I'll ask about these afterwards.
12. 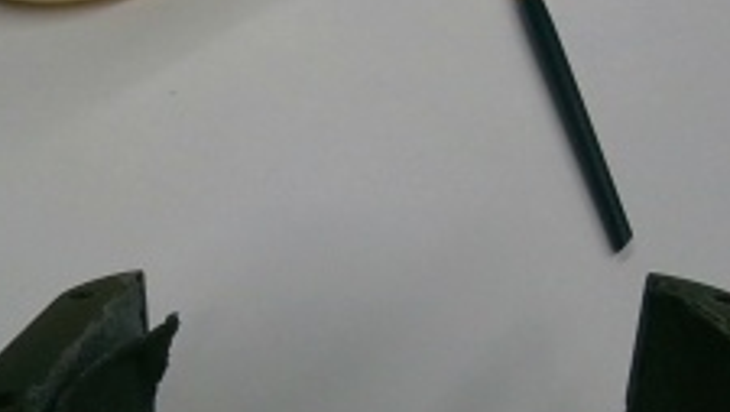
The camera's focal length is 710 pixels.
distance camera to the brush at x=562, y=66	0.227 metres
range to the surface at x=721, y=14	0.260 metres
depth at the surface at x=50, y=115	0.211 metres
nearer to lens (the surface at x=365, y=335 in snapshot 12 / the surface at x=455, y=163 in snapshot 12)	the surface at x=365, y=335 in snapshot 12
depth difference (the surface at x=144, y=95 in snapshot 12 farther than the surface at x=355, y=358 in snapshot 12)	0.057 metres
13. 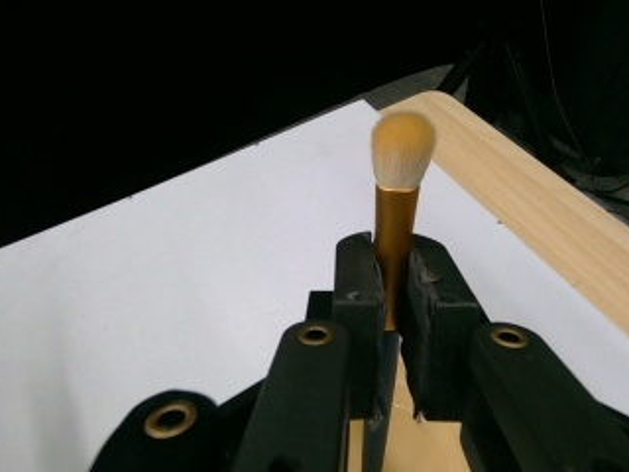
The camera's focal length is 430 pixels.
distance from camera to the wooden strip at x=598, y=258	0.321 metres
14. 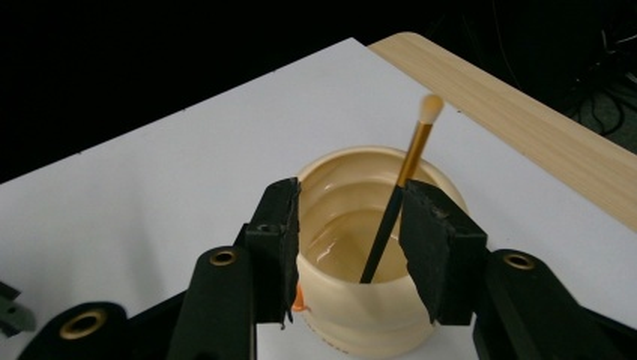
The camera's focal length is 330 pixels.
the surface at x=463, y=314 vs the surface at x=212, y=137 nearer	the surface at x=463, y=314
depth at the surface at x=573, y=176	0.295 metres
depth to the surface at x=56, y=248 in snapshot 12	0.179 metres
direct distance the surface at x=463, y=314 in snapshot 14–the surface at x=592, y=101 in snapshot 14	1.578 metres
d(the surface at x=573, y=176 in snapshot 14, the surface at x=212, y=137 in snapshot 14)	0.360 metres
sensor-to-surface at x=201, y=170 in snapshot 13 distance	0.408 metres
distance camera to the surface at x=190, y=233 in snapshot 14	0.288 metres
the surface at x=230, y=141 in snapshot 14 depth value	0.356 metres
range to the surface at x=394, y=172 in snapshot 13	0.081 metres
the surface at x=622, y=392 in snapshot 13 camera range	0.241 metres
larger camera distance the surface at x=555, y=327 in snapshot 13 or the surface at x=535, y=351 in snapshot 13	the surface at x=555, y=327 in snapshot 13
